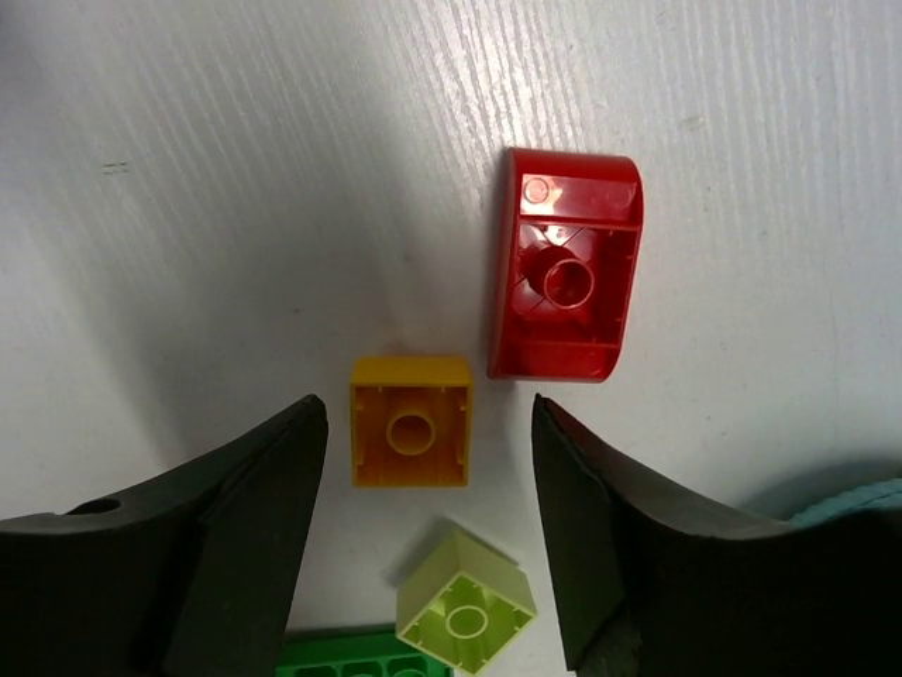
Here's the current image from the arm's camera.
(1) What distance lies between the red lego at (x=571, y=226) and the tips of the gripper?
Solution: 6.0 cm
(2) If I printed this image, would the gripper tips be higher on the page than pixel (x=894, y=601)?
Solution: yes
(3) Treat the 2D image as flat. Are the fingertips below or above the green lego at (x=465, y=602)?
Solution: above
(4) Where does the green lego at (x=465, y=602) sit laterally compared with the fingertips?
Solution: right: 1.1 cm
